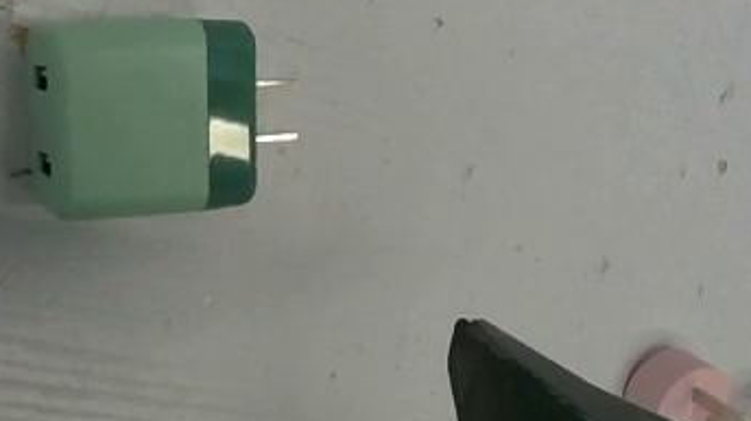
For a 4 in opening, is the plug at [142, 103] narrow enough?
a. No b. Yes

b

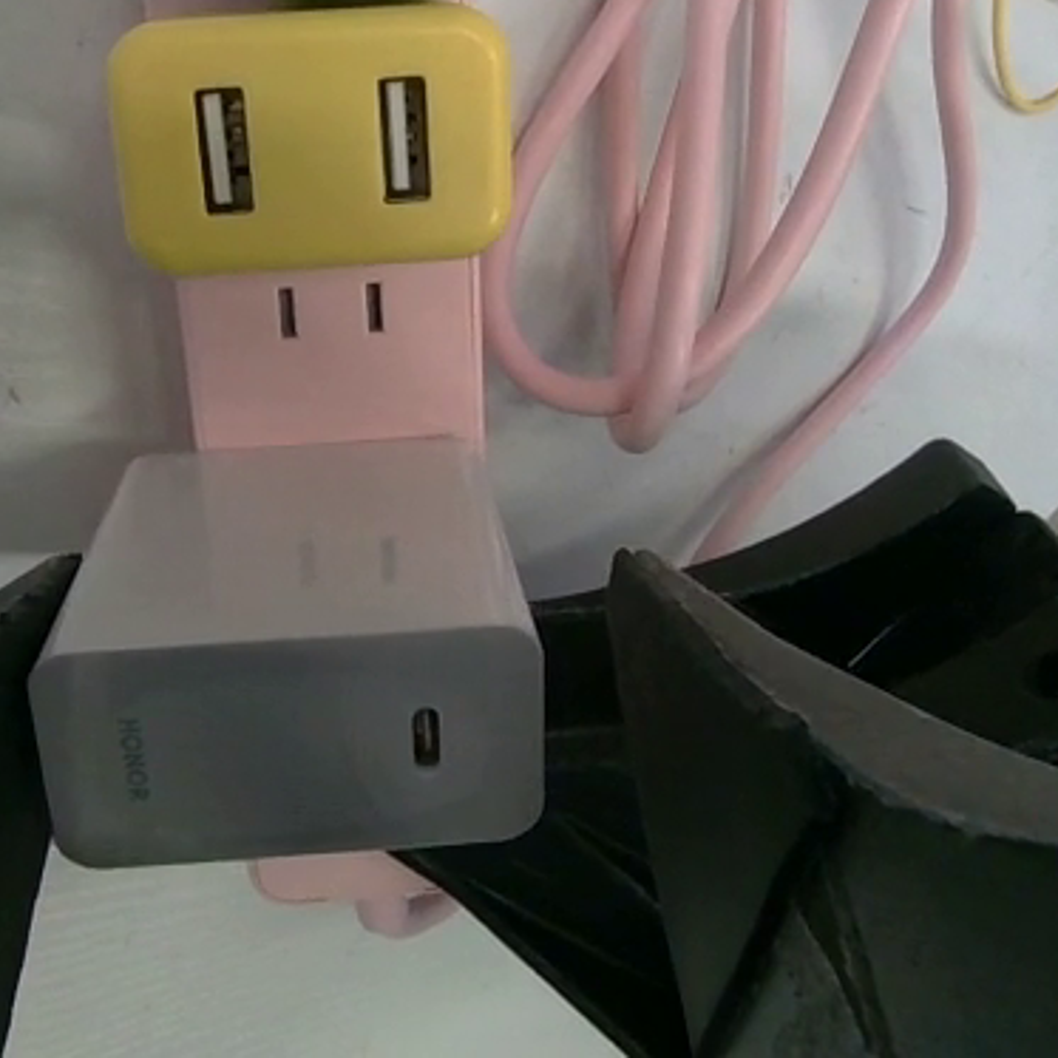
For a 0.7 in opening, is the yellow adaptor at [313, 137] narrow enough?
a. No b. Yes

a

